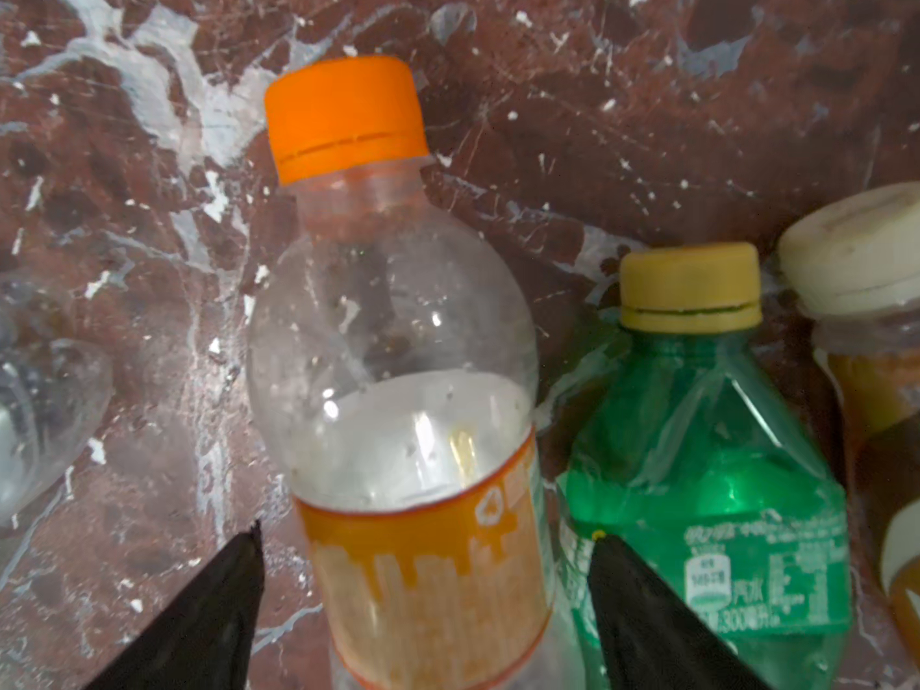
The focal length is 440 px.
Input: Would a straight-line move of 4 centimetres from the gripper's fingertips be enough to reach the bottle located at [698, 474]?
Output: no
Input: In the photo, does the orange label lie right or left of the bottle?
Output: left
